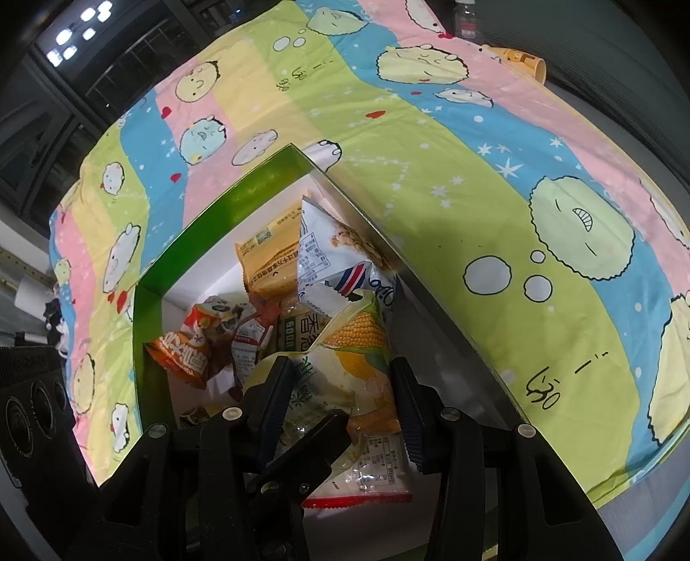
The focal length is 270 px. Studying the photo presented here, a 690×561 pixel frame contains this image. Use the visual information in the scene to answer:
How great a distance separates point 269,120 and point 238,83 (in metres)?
0.130

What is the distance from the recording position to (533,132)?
0.208 m

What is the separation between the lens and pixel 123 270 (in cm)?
39.2

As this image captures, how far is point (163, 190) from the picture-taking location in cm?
43.8

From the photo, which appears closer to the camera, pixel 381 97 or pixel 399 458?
pixel 399 458

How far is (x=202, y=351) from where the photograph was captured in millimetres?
168

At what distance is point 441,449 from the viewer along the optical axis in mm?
67

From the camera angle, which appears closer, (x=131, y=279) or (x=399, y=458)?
(x=399, y=458)

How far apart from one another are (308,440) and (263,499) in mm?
29

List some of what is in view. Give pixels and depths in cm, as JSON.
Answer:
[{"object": "corn bag", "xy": [345, 379], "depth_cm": 10.5}]

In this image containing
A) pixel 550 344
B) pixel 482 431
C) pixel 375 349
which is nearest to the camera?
pixel 482 431

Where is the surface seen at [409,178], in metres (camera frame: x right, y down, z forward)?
(0.062, -0.109, 0.227)

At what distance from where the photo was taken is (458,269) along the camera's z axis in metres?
0.179

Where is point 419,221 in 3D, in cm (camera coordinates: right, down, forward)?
(6.3, -6.0, 20.6)

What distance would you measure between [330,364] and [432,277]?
111mm

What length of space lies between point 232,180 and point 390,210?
246 millimetres

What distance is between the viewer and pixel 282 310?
0.182 metres

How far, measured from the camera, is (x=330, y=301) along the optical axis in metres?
0.142
